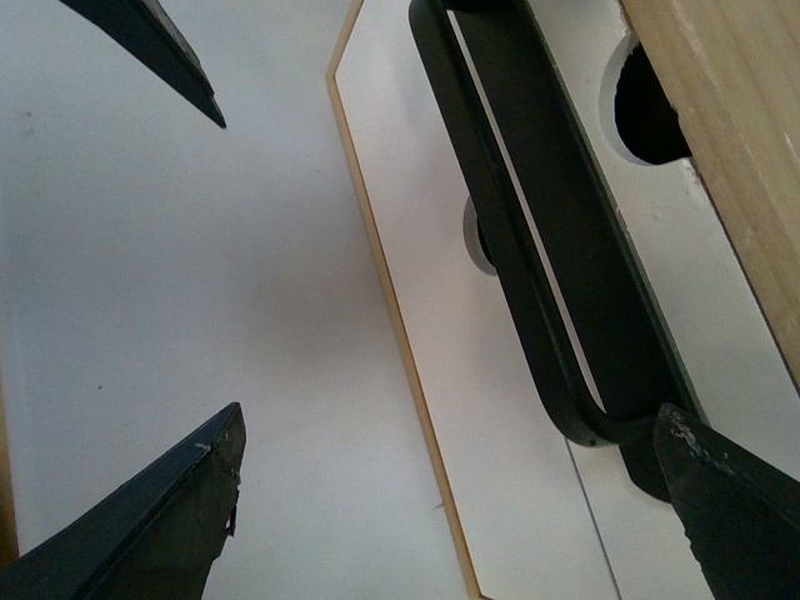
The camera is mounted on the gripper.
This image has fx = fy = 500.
### Does this frame include the handle? Return a boolean.
true

